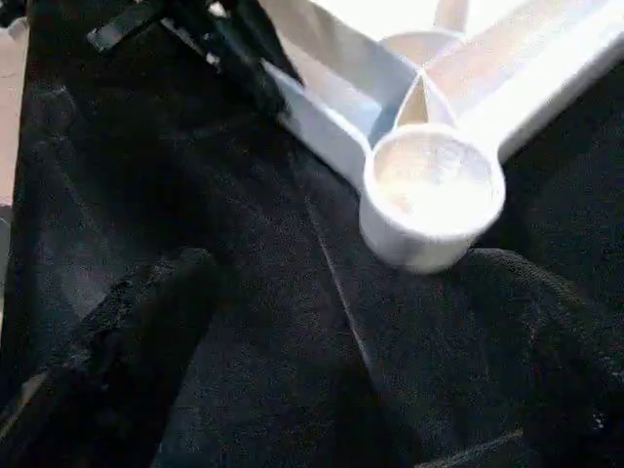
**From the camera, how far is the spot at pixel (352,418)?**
approximately 15.3 cm

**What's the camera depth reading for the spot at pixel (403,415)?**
approximately 15.3 cm

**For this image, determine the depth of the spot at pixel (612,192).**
approximately 20.0 cm

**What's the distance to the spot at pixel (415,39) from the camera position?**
approximately 23.1 cm

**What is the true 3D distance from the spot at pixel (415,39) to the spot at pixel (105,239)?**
approximately 20.9 cm

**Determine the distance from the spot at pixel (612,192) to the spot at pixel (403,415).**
approximately 16.3 cm

